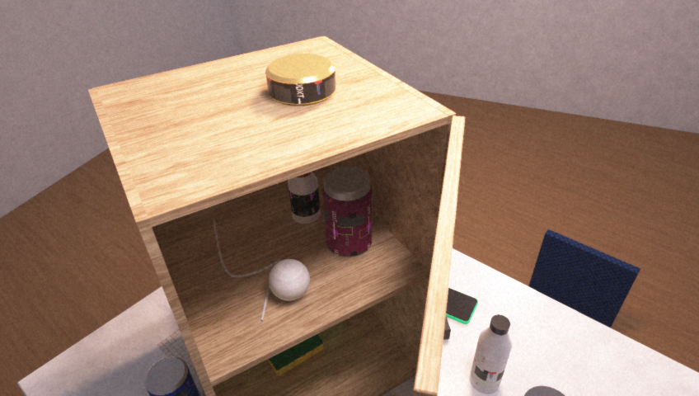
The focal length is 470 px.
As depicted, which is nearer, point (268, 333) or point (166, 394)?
point (268, 333)

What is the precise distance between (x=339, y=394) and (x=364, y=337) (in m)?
0.12

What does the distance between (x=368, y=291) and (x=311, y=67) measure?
0.32 m

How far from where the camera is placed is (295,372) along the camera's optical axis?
0.85 m

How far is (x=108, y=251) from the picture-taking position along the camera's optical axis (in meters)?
2.36

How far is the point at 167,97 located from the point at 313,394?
1.794 feet

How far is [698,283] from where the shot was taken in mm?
2092

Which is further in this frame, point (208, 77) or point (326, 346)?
point (326, 346)

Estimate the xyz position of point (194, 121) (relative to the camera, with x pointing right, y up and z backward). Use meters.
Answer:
(-0.178, 0.087, -0.536)

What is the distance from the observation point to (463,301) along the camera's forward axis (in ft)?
3.19

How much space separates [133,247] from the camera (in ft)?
7.78

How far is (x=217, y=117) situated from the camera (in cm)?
54.3

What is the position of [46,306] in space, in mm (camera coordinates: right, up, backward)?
(-1350, -483, -2086)

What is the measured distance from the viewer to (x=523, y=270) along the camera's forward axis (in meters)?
2.18

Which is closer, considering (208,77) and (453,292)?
(208,77)

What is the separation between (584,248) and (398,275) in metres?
1.34

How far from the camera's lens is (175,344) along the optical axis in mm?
916
